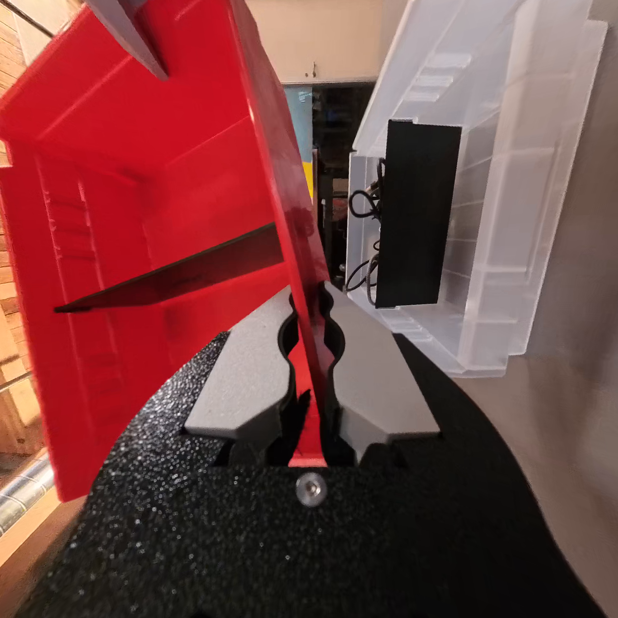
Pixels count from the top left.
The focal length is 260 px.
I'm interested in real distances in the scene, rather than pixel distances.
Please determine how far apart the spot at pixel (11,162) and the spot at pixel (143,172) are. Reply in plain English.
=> Close to 8.9 cm.
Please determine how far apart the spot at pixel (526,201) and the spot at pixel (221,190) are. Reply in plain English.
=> Close to 21.9 cm.
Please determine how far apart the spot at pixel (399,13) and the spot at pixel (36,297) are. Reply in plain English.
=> Close to 71.6 cm.
